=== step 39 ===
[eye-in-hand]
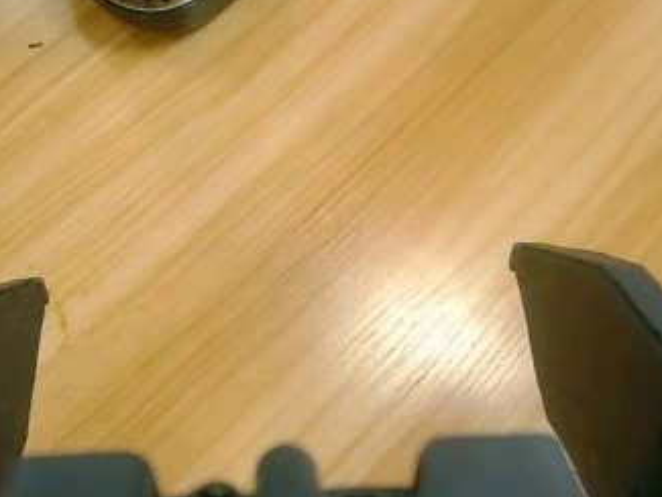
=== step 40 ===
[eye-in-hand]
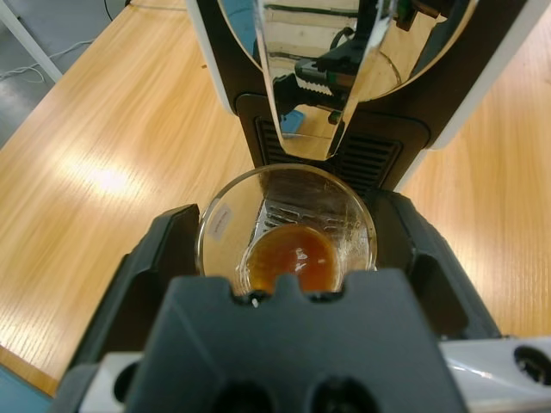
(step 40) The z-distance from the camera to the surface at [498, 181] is 22.5 cm.
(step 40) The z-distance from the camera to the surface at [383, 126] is 10.4 cm.
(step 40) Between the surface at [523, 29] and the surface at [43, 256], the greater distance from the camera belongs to the surface at [43, 256].
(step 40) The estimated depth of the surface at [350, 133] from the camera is 11.2 cm.
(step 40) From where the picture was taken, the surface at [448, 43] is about 6.6 cm away.
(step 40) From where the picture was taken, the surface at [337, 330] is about 4.7 cm away.
